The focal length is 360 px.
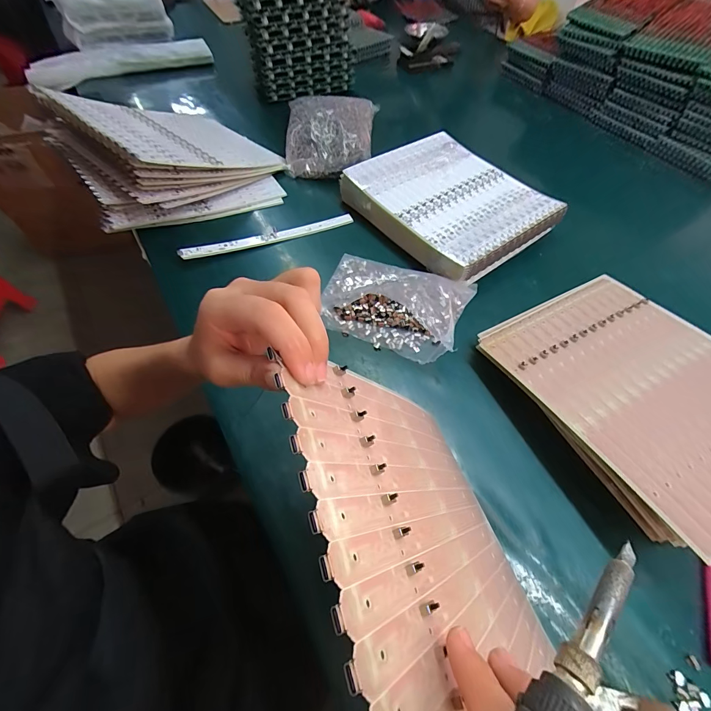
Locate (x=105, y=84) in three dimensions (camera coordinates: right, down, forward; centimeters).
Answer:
(-66.1, -71.8, 94.7)

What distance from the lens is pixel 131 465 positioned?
3.149 ft

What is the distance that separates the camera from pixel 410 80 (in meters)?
1.103

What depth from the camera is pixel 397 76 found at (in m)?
1.049

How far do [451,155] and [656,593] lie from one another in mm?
685

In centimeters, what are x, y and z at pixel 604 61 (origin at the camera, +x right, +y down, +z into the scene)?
(56.2, -66.3, 80.8)

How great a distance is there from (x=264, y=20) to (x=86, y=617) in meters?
1.000

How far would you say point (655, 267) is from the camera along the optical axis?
943 mm

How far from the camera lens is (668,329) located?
0.458 m

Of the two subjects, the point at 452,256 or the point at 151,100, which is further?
the point at 151,100

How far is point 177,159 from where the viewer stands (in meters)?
0.547

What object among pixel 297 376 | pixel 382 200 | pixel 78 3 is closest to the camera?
pixel 297 376

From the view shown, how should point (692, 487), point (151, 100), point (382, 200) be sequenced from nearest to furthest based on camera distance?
point (692, 487)
point (382, 200)
point (151, 100)

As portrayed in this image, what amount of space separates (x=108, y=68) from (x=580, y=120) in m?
1.239

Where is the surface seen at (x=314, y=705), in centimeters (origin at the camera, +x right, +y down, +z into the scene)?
(-4.2, 35.8, 36.6)

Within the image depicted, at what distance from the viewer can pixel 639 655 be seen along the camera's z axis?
1.041 ft

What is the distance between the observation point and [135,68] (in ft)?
3.250

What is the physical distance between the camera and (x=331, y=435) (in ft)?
0.621

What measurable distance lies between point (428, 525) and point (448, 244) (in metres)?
0.419

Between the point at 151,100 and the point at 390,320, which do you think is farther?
the point at 151,100

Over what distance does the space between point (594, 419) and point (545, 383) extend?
58mm

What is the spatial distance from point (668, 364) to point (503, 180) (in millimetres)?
403

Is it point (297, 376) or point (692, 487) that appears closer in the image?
point (297, 376)
